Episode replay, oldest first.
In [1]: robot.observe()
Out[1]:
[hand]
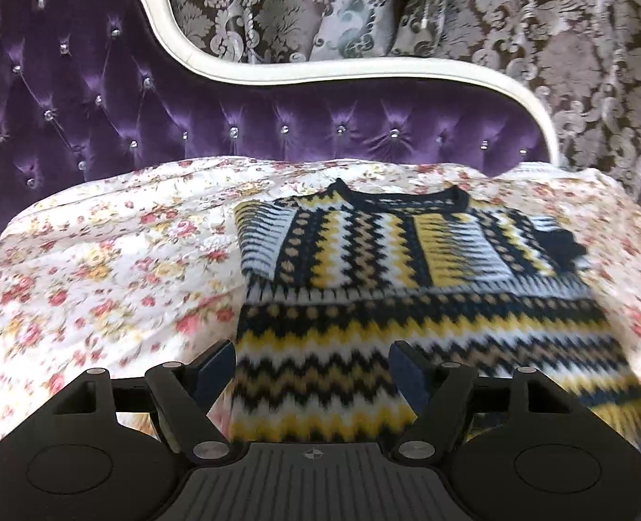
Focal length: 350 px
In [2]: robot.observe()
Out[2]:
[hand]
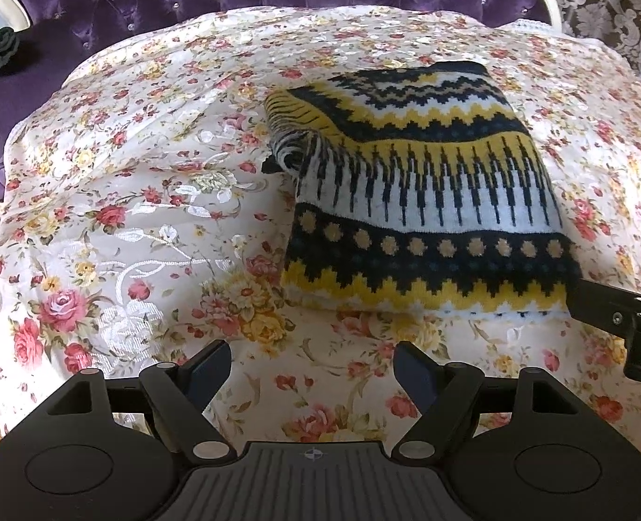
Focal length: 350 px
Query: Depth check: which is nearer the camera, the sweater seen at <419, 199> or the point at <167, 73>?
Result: the sweater seen at <419, 199>
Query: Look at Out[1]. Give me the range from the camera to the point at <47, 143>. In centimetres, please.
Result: 44.7 cm
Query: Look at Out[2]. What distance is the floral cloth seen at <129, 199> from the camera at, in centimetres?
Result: 21.2 cm
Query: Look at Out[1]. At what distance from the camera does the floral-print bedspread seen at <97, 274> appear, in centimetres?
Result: 31.7 cm
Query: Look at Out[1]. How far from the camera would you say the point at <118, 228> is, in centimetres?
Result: 39.1 cm
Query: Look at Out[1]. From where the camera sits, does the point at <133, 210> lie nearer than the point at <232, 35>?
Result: yes
